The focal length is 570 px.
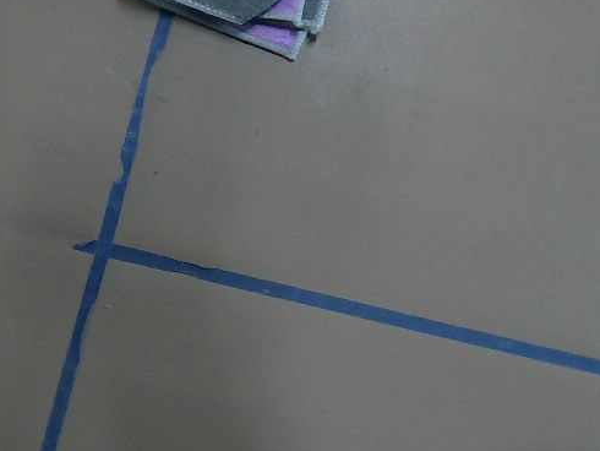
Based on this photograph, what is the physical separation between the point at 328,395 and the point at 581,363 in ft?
0.575

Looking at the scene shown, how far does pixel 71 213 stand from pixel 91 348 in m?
0.091

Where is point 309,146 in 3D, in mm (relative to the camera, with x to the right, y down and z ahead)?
(6, -54, 389)

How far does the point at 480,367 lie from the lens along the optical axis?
15.46 inches

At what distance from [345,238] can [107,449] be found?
21.1cm

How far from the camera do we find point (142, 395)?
0.372 m

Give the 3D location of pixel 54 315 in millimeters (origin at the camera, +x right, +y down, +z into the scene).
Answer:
(-163, 60, 369)

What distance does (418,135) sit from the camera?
39.6 centimetres

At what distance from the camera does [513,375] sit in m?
0.394

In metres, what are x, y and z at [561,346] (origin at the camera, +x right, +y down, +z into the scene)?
(0.179, 0.083, 0.398)

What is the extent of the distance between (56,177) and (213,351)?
6.19 inches

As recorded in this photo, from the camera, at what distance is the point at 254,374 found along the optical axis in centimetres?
37.9

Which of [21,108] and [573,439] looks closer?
[21,108]

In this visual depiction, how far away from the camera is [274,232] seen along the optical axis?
384mm

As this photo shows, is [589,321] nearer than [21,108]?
No

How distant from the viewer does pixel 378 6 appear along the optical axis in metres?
0.397

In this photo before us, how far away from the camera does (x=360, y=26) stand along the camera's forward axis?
39.5 cm

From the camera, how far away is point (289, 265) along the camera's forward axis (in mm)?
384

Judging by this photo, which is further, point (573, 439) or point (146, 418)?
point (573, 439)

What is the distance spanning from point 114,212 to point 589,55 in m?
0.349

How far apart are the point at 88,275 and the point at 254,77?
174mm
